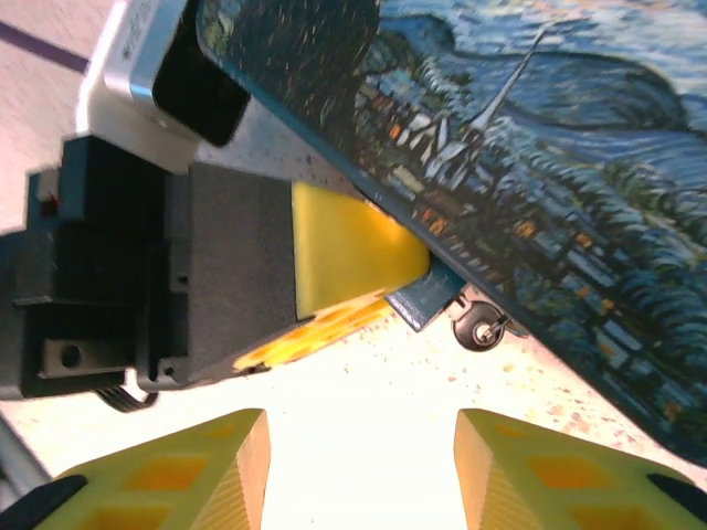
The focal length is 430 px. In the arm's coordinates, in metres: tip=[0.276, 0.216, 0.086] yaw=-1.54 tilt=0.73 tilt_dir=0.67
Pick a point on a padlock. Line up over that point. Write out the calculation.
Padlock: at (425, 298)
Spot straight below the gripper: (459, 380)
Offset right in the picture ≈ 0.005 m, after correcting for the viewing angle (in raw pixels, the point is left of the landing spot)
Offset up in the picture ≈ 0.029 m
Picture right, in the arm's axes = (cos(yaw), sin(yaw)) = (cos(-1.54), sin(-1.54)) = (0.031, -1.000)
Picture up, in the arm's axes = (-sin(yaw), cos(yaw)) = (1.000, 0.031)
Move = offset right · picture right + offset up · picture up = 0.005 · (0.031, -1.000) + 0.029 · (1.000, 0.031) = (0.029, -0.004) m
New position = tip + move = (0.276, 0.216) + (0.029, -0.004) = (0.305, 0.212) m
Distance to move = √(0.029² + (-0.004)²) = 0.029 m
Lined up already (within 0.02 m)? 0.029 ≥ 0.02, so no
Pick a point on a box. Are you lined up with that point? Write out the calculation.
Box: at (530, 166)
Spot straight below the gripper: (459, 380)
Offset right in the picture ≈ 0.038 m
Offset up in the picture ≈ 0.052 m
Picture right, in the arm's axes = (cos(yaw), sin(yaw)) = (cos(-1.54), sin(-1.54)) = (0.031, -1.000)
Picture up, in the arm's axes = (-sin(yaw), cos(yaw)) = (1.000, 0.031)
Move = offset right · picture right + offset up · picture up = 0.038 · (0.031, -1.000) + 0.052 · (1.000, 0.031) = (0.053, -0.036) m
New position = tip + move = (0.276, 0.216) + (0.053, -0.036) = (0.329, 0.180) m
Distance to move = √(0.053² + (-0.036)²) = 0.064 m
Lined up (within 0.02 m)? 0.064 ≥ 0.02, so no
